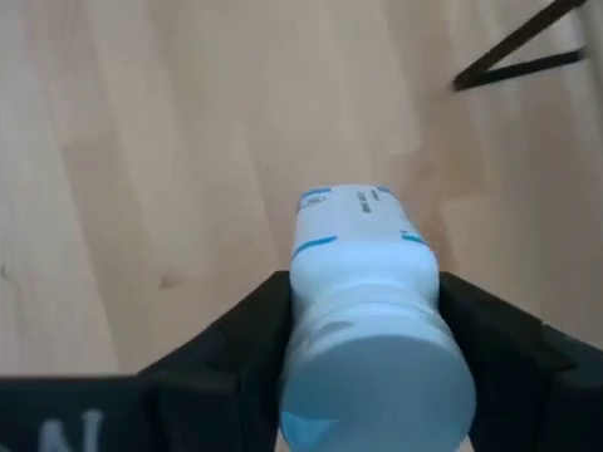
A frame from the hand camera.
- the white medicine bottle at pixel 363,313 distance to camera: 0.08 metres
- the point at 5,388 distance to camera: 0.04 metres
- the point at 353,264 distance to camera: 0.09 metres
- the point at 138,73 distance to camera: 0.33 metres
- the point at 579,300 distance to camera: 0.34 metres
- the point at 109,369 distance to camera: 0.32 metres
